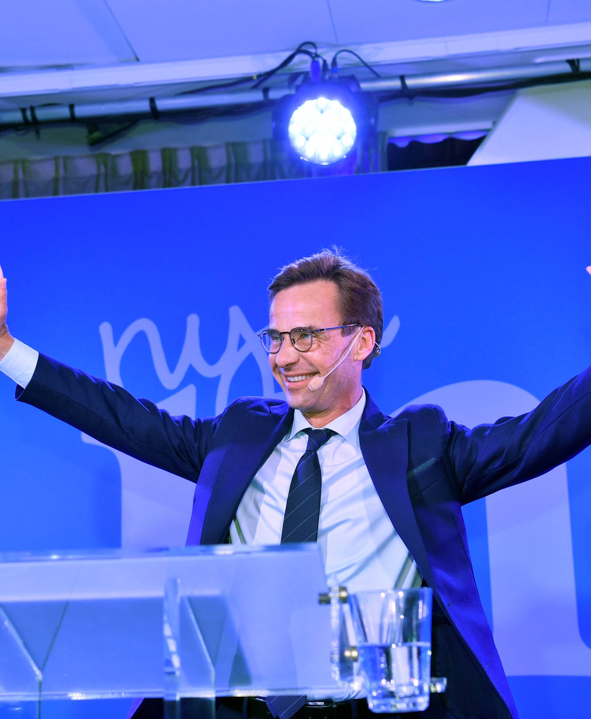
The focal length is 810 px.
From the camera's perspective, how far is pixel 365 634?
128 cm

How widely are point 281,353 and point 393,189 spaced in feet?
3.93

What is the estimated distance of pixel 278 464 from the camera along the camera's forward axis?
2248mm

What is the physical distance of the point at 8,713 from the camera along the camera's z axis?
8.53 ft

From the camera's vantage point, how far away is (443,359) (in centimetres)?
301

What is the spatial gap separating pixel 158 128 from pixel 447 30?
1.61 meters

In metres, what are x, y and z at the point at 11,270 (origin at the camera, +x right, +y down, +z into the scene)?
(-1.18, -0.37, 3.37)

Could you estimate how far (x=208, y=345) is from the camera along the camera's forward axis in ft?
10.3

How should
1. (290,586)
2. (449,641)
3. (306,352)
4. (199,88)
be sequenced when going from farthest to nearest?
1. (199,88)
2. (306,352)
3. (449,641)
4. (290,586)

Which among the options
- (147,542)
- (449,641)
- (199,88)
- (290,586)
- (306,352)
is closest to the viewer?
(290,586)

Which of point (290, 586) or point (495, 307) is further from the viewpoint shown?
point (495, 307)

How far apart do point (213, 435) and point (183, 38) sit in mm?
1986

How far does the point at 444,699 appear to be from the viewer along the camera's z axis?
6.16 ft

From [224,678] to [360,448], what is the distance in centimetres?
93

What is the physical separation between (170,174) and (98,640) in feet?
10.6

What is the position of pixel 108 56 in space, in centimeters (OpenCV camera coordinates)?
(-85, -137, 367)

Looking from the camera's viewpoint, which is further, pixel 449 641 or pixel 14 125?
pixel 14 125

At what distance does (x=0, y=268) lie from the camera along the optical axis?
2.63 meters

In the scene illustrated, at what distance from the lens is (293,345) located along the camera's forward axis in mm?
2312

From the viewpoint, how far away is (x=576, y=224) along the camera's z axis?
3064mm

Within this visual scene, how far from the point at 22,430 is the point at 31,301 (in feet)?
1.76

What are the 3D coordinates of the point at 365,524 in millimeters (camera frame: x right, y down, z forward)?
(180, 423, 2084)

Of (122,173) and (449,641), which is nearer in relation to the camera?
(449,641)
